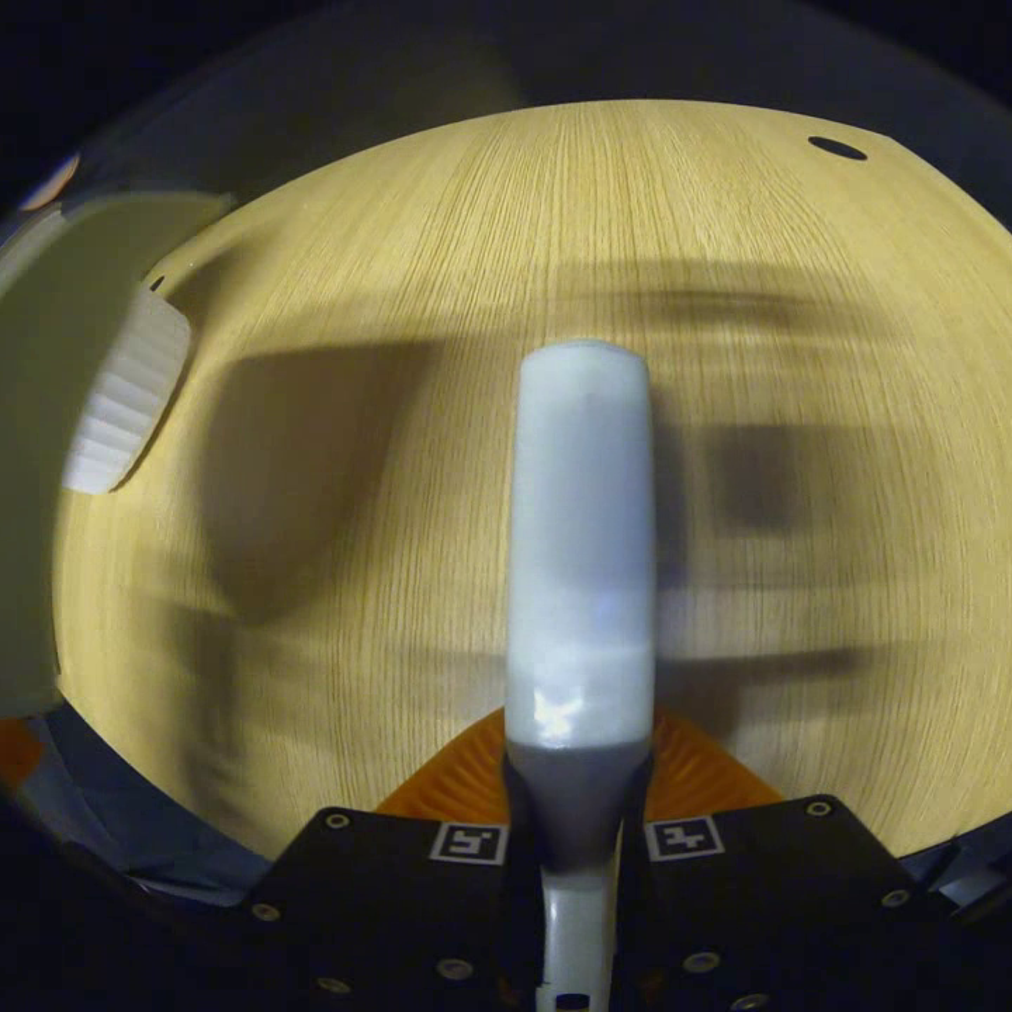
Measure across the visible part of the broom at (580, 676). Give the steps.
Physical size ≈ 3.5 cm
Opposite edges: (508, 675), (656, 678)
Apparent size = √((656 - 508)² + (678 - 675)²) = 148 px
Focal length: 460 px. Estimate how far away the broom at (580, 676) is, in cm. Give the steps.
Distance = focal length · physical size / apparent size = 460 · 3.5 / 148 = 10.9 cm
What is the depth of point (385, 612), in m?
0.170
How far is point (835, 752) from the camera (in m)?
0.129
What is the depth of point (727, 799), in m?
0.082
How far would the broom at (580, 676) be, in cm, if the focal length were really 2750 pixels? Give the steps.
Distance = focal length · physical size / apparent size = 2750 · 3.5 / 148 = 65.0 cm
